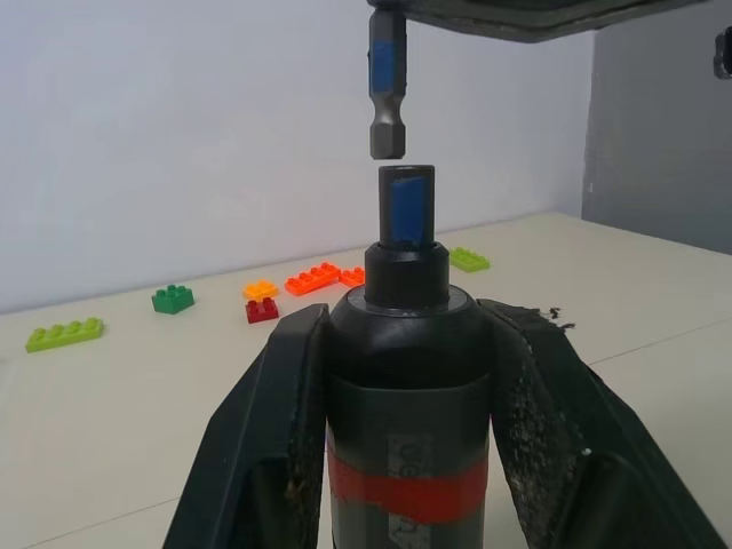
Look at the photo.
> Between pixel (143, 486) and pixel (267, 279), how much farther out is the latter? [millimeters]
314
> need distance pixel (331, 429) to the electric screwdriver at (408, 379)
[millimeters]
22
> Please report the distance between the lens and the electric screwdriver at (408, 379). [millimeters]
80
